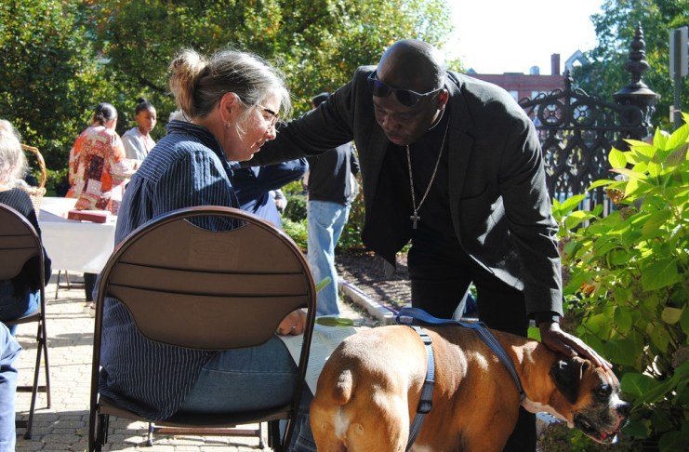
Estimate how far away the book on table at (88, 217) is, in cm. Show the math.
Opposite edges: (67, 214), (108, 217)
Physical span ≈ 34.4 cm
Span in pixels = sqrt((108 - 67)^2 + (217 - 214)^2) = 41 px
Focal length ≈ 780 px
Depth = focal length * physical span / span in pixels = 780 * 34.4 / 41 = 654.4 cm
